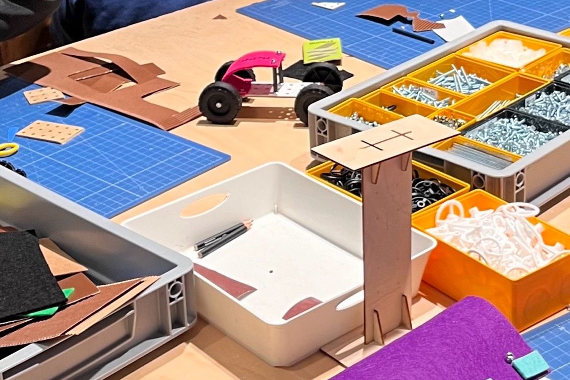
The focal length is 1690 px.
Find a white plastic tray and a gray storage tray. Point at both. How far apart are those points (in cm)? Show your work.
White plastic tray: pixel (276, 257), depth: about 143.8 cm
Gray storage tray: pixel (552, 155), depth: about 151.0 cm
Offset in the image plane: about 26.1 cm
Depth offset = 151.0 - 143.8 = 7.2 cm
Distance = sqrt(offset in the image plane^2 + depth offset^2) = sqrt(26.1^2 + 7.2^2) = 27.1 cm
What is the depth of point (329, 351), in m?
1.345
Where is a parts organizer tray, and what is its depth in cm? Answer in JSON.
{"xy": [519, 103], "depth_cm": 160.4}
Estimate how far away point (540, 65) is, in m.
1.688
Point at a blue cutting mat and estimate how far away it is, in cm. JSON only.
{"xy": [440, 2], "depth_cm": 195.9}
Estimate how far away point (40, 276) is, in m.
1.353
